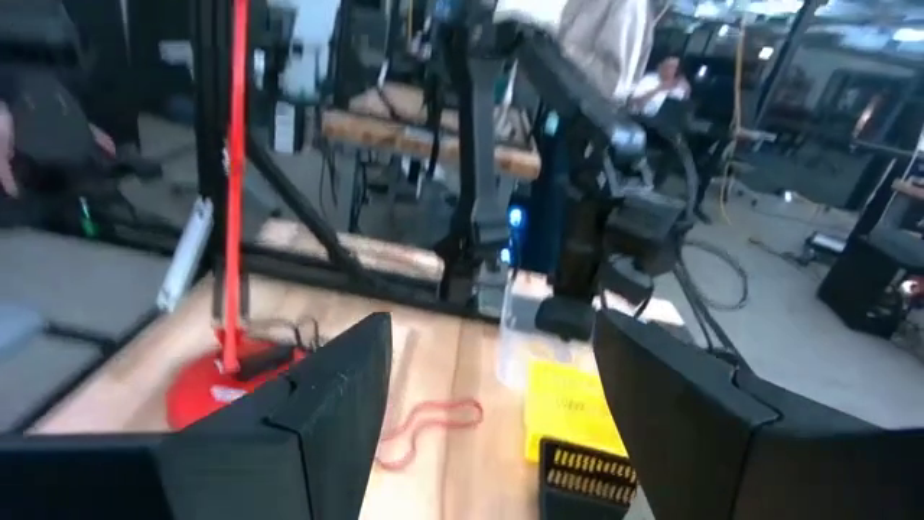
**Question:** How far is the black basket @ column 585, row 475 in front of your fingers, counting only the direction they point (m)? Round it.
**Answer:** 0.27

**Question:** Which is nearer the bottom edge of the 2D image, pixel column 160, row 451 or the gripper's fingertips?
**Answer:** pixel column 160, row 451

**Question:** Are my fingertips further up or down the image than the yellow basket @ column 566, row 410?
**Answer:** up

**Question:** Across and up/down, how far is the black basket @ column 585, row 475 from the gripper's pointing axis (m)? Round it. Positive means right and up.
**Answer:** +0.12, -0.32

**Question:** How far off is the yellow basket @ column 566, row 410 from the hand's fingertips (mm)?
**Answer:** 450

